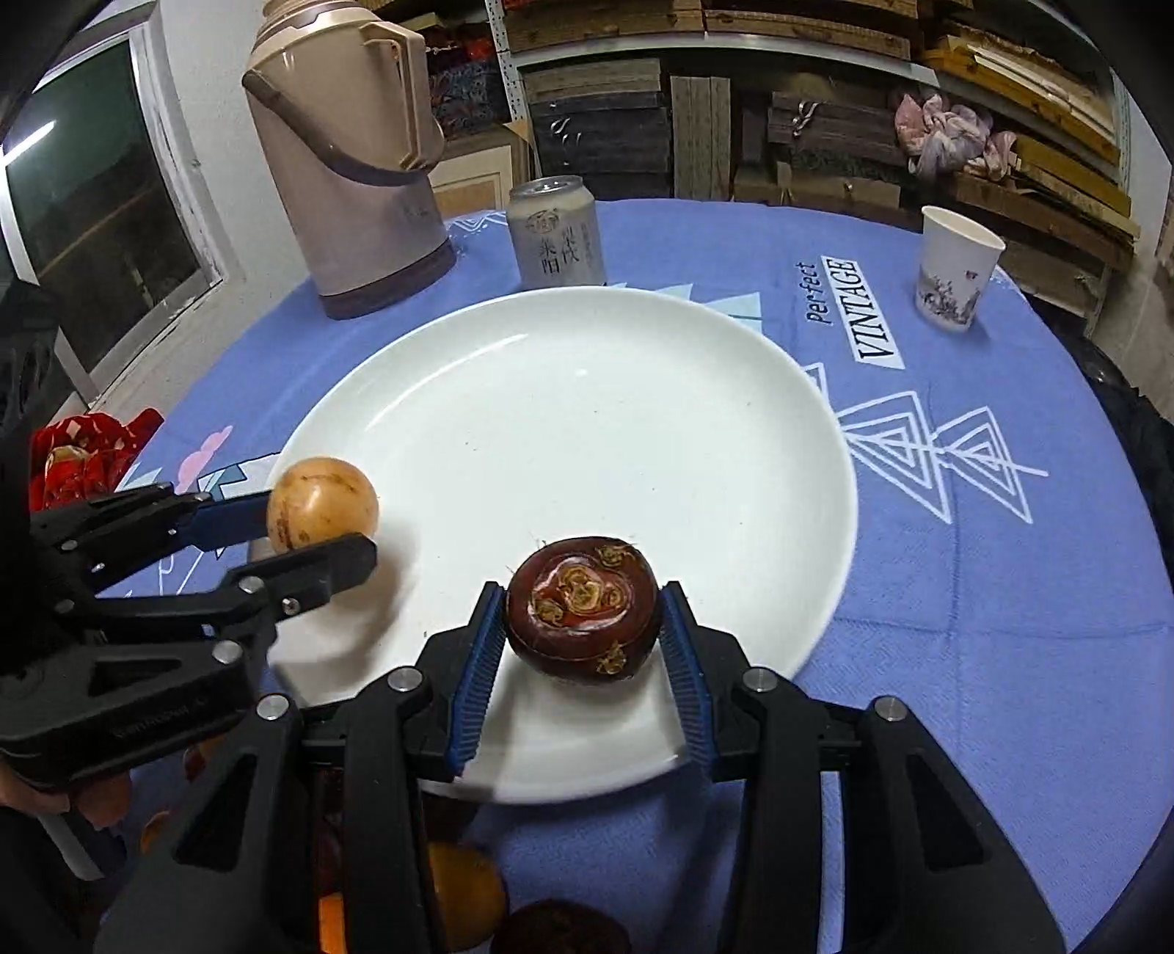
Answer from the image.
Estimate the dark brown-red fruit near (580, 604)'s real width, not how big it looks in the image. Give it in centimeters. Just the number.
3.8

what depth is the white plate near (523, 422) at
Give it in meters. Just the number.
0.226

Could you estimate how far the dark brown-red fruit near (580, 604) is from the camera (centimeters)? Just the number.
10.7

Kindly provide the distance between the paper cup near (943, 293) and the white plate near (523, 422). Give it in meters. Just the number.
0.316

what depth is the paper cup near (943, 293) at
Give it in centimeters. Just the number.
22.8

